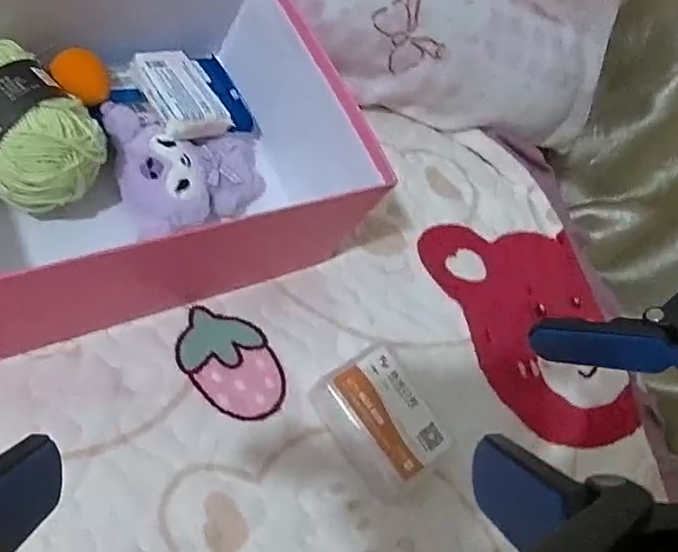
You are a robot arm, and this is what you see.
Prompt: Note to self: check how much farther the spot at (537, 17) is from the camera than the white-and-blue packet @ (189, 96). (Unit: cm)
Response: 13.1

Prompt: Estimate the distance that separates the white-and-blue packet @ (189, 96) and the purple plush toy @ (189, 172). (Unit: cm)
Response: 5.3

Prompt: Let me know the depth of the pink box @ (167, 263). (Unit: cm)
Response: 32.9

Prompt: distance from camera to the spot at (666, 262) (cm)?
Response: 78.8

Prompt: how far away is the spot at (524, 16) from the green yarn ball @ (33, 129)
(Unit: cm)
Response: 42.5

